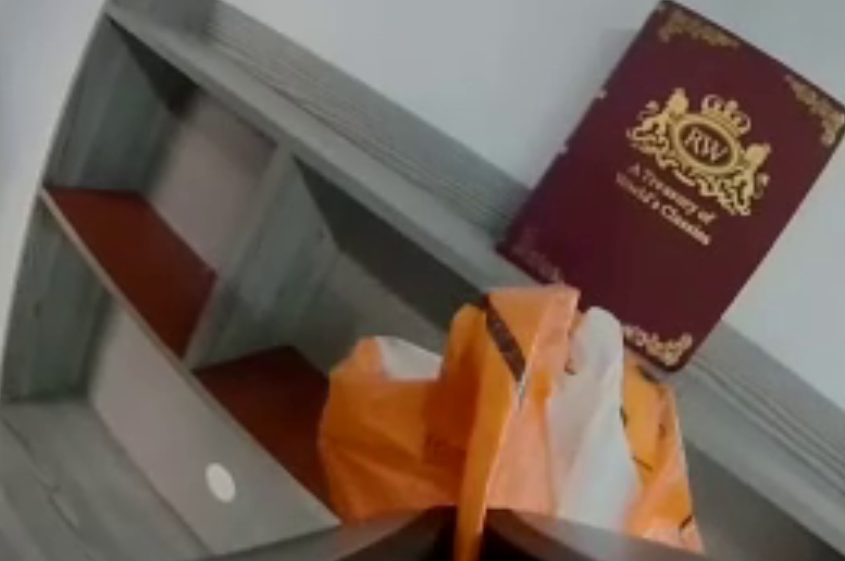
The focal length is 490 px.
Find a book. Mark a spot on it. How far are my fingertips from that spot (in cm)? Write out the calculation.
Where the fingertips would meet: pixel (446, 510), depth ≈ 10.7 cm
Book: pixel (699, 145), depth ≈ 30.8 cm
Forward = object depth − fingertip depth = 30.8 − 10.7 = 20.1 cm
Right of the fingertips ≈ 15.8 cm
Down from the fingertips ≈ -14.4 cm
Total distance = √(forward² + right² + down²) = √(20.1² + 15.8² + (-14.4)²) = 29.3 cm
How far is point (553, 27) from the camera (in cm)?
38.7
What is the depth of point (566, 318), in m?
0.127
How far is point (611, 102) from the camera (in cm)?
32.6
